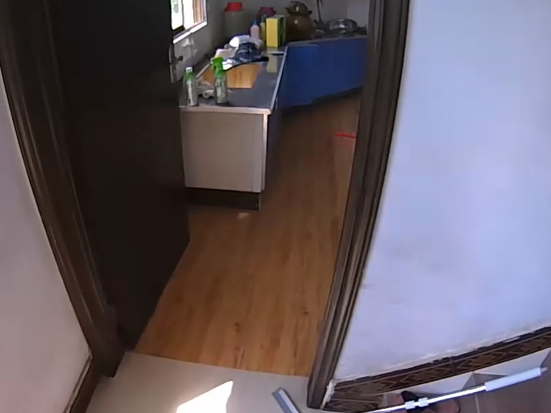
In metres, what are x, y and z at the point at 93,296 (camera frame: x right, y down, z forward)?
(-0.598, 0.288, 1.254)

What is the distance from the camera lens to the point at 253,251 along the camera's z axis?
2.101 meters

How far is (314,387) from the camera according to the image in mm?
1339

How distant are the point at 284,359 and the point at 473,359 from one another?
0.742 m

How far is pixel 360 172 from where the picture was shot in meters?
0.912

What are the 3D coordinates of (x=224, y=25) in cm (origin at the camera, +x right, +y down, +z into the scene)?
(-33.7, -136.3, 288.2)

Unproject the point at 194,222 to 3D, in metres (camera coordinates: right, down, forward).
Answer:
(-0.421, 0.082, 2.152)

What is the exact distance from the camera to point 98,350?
4.284 ft

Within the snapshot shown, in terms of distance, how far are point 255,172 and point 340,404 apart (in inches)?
49.93

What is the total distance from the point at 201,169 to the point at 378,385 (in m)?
1.259

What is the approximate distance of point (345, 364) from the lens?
123.5 centimetres

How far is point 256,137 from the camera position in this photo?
2107 mm

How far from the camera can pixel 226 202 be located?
2.241m

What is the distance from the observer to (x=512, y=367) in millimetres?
1096

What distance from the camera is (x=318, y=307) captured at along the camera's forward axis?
1.825 m
